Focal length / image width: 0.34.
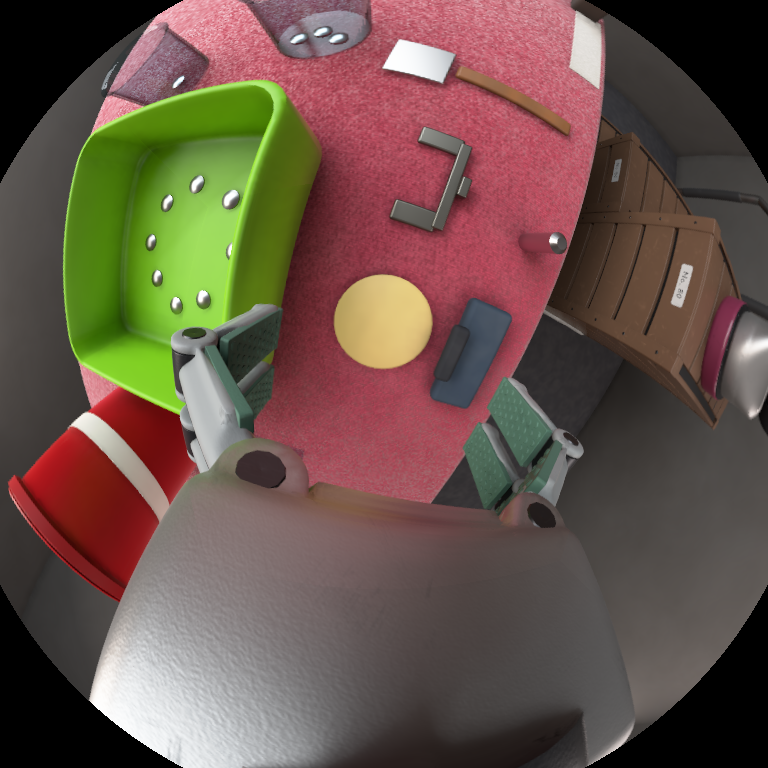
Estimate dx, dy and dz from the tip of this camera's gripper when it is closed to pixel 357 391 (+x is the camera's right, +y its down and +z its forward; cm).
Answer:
(-3.1, 0.7, 17.3)

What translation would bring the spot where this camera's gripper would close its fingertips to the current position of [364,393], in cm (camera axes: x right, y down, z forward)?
(-2.3, 1.0, 17.4)

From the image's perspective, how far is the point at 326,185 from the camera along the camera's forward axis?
0.641ft

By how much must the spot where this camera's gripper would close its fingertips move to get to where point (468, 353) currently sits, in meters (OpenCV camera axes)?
(0.086, -0.033, 0.128)

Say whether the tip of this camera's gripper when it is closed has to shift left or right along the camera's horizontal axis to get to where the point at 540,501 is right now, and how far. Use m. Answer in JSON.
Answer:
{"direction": "right", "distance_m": 0.036}

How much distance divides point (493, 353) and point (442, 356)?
0.188 ft

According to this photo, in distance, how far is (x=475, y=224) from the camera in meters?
0.212

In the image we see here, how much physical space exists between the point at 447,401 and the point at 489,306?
0.370 ft

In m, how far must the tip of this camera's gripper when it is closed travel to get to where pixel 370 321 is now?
0.142

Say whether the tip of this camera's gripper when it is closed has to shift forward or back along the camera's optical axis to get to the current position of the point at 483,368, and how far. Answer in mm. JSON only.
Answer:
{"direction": "forward", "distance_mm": 135}

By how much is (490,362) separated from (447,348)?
5.5cm

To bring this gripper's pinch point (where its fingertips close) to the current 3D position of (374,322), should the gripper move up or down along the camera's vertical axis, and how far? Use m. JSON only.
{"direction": "up", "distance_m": 0.063}

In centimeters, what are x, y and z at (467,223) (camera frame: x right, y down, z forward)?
(8.1, -15.6, 21.2)

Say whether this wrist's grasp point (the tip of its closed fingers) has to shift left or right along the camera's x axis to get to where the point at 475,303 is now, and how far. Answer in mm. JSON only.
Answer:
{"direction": "right", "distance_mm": 88}

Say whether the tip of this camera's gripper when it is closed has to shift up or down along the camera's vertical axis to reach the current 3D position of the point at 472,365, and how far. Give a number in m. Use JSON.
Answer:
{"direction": "up", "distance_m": 0.021}

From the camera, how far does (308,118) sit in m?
0.155

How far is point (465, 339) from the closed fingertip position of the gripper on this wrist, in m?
0.142

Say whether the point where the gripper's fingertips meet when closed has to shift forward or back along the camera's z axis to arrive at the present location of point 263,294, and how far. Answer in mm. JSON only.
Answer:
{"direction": "forward", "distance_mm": 63}

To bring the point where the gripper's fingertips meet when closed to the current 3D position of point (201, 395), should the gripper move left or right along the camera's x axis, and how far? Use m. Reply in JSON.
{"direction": "left", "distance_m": 0.044}

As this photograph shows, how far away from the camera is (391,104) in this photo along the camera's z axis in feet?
0.491
